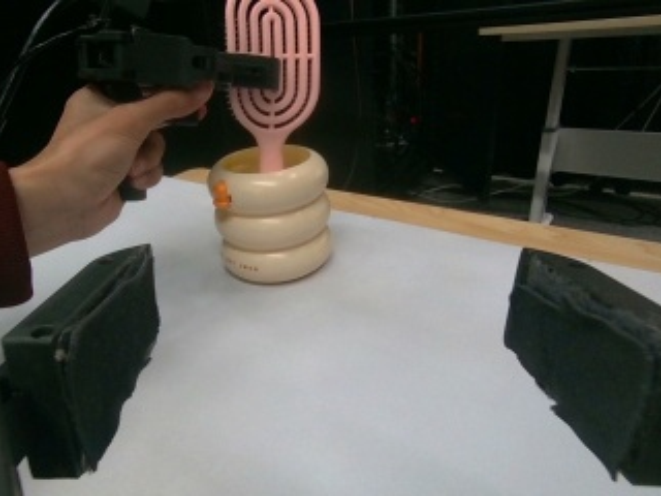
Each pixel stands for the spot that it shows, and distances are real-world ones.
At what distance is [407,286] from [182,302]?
0.618ft

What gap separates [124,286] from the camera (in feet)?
0.269

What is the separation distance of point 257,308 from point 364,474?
163 millimetres

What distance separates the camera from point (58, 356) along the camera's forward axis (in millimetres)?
62

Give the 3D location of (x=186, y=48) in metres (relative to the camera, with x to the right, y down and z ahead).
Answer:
(-0.091, -0.126, 0.274)

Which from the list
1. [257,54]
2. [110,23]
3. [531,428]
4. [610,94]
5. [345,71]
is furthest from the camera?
[610,94]

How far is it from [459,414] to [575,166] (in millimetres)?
1565

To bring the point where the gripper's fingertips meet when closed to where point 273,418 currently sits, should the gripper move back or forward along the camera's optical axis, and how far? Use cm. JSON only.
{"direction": "forward", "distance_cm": 14.9}

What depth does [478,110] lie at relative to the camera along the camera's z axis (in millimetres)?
1692

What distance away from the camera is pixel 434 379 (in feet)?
0.936

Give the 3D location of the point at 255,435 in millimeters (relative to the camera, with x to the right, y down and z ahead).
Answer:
(-43, 106, 251)

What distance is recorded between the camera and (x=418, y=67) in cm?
207.1

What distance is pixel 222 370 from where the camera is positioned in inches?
11.70

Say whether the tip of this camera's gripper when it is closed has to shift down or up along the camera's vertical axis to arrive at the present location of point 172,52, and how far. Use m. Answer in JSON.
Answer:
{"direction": "up", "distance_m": 0.131}

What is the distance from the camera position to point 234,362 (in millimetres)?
304

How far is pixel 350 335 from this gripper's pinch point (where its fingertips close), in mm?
219

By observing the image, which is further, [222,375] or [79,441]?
[222,375]

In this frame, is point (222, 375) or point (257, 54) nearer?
point (222, 375)

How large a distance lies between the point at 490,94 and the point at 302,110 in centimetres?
141.9

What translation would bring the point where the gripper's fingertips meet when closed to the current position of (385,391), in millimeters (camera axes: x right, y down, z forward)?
(35, 79, 165)

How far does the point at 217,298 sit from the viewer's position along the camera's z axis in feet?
1.226

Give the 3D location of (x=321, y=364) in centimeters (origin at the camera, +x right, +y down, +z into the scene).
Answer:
(-0.7, 7.8, 30.0)

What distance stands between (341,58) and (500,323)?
1.377m

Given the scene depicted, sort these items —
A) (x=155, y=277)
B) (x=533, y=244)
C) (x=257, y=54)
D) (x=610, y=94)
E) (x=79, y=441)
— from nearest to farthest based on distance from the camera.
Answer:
1. (x=79, y=441)
2. (x=257, y=54)
3. (x=155, y=277)
4. (x=533, y=244)
5. (x=610, y=94)

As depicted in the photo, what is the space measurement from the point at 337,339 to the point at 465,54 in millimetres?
1656

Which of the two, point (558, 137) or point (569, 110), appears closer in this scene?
point (558, 137)

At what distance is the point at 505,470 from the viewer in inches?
9.05
